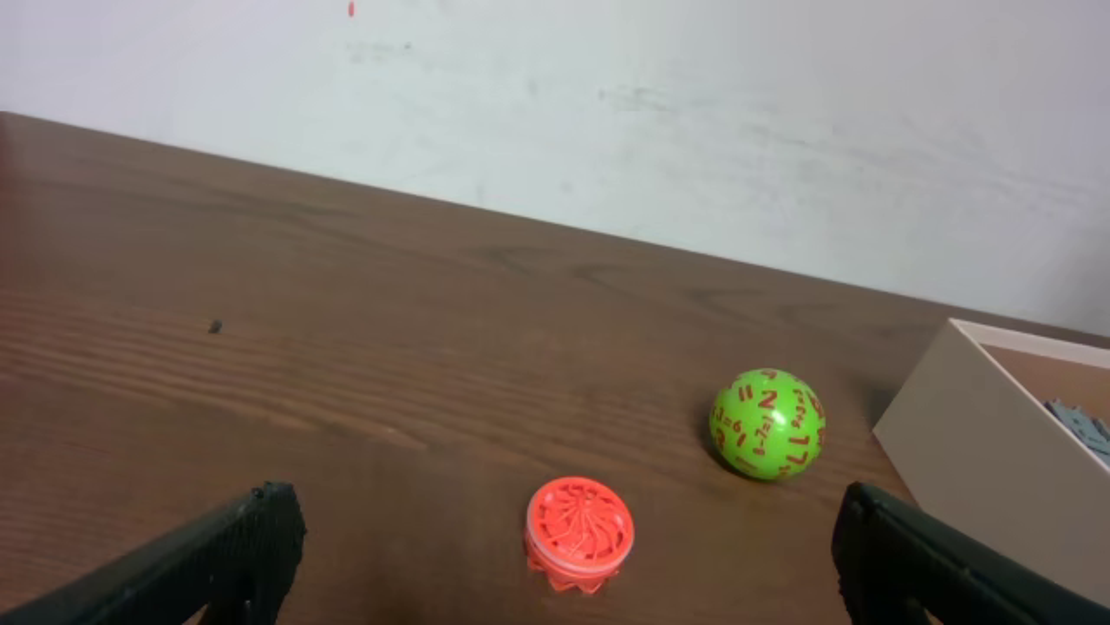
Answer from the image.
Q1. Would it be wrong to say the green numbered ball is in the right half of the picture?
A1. No.

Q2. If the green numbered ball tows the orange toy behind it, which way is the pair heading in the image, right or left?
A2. Right.

